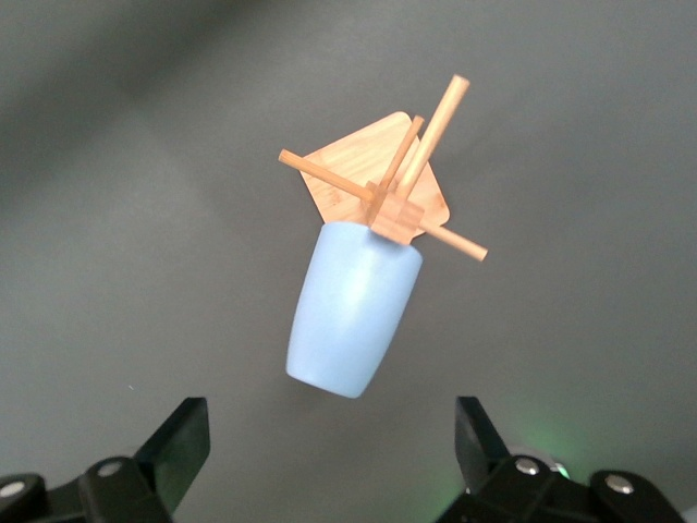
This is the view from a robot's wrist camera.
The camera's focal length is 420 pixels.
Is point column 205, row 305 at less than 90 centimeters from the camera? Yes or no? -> Yes.
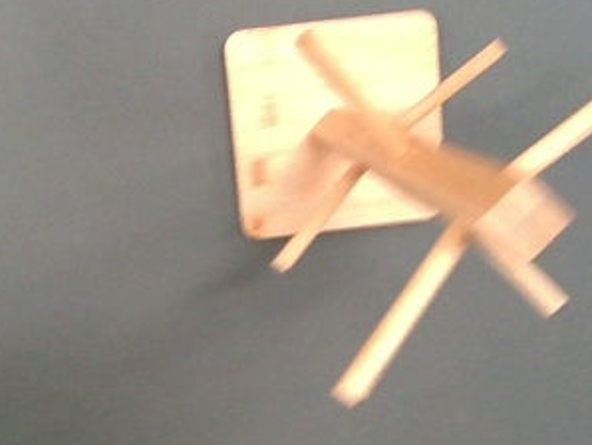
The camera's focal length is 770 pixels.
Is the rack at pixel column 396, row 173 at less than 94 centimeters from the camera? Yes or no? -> Yes.
